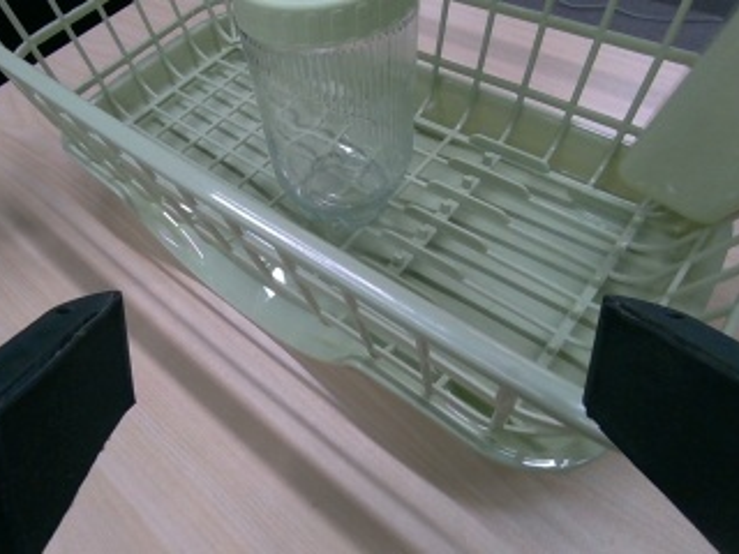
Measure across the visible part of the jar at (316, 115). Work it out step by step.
Real span ~ 7.2 cm
Endpoints: (262, 117), (414, 113)
Apparent span = sqrt((414 - 262)**2 + (117 - 113)**2) = 152 px
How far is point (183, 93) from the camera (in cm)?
38.8
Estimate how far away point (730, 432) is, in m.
0.065
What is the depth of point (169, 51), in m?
0.399
